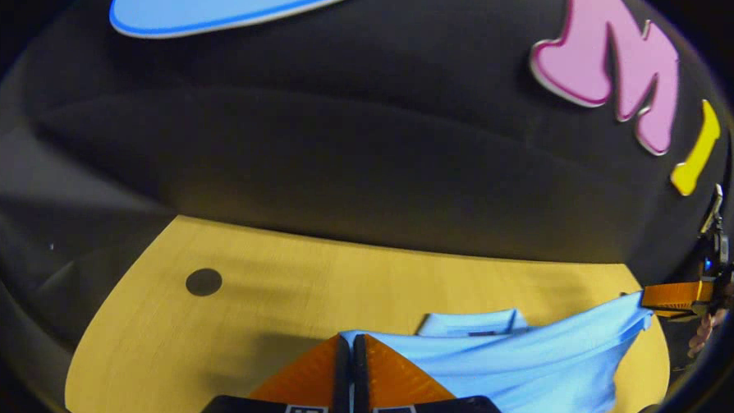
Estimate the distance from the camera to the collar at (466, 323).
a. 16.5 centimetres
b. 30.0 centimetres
b

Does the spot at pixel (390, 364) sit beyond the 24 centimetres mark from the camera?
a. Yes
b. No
b

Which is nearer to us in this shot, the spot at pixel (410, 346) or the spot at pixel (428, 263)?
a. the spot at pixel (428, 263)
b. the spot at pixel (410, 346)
b

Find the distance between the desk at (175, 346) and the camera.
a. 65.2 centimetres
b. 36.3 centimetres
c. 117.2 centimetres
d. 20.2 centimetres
d

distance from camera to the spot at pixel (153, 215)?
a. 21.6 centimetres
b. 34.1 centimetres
b

